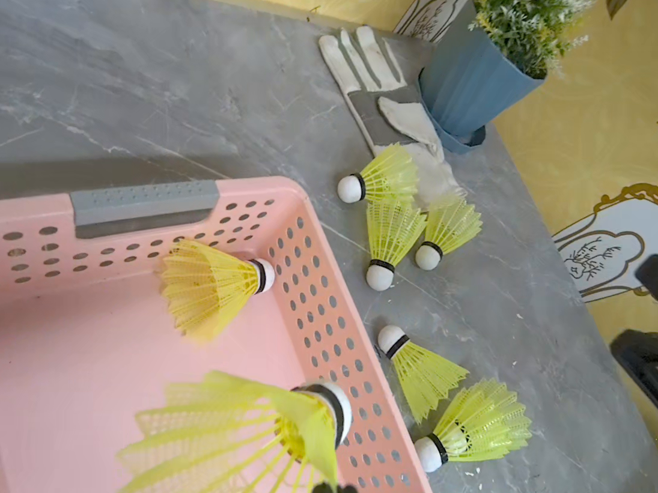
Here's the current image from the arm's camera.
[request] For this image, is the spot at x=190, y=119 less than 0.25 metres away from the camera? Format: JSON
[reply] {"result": false}
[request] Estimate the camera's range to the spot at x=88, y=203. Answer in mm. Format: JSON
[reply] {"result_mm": 208}
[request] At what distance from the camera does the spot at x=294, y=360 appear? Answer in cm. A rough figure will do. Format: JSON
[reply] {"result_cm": 32}
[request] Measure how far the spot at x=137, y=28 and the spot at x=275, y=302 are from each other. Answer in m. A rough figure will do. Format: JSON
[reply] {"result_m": 0.27}
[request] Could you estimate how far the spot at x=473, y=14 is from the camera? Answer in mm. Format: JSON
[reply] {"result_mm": 497}
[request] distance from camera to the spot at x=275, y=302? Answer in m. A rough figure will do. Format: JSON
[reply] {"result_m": 0.33}
